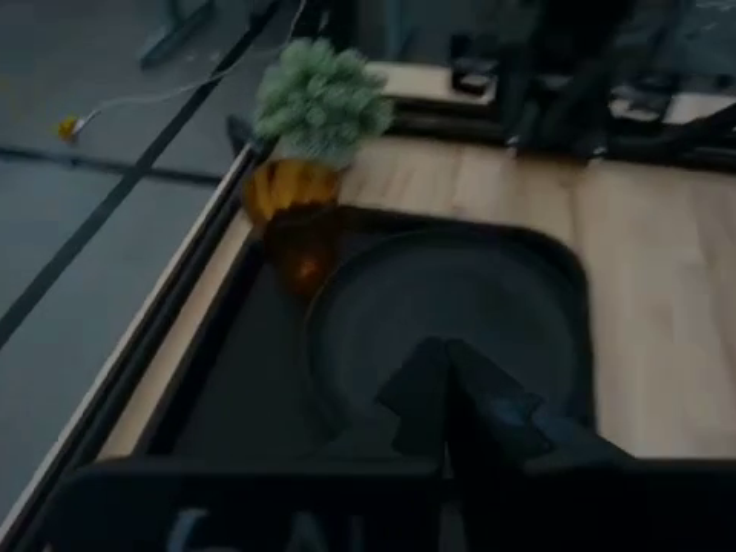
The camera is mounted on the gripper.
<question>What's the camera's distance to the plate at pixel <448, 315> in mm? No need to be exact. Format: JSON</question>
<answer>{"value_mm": 464}</answer>
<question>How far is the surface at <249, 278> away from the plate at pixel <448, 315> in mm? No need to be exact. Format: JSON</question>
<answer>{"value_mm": 205}</answer>
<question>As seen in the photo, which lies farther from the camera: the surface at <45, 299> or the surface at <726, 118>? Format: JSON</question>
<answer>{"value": "surface at <45, 299>"}</answer>
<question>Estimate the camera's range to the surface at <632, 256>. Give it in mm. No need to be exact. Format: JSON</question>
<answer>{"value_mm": 508}</answer>
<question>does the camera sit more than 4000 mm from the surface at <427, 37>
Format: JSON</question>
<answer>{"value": false}</answer>
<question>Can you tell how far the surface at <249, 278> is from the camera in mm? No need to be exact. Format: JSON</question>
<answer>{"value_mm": 515}</answer>
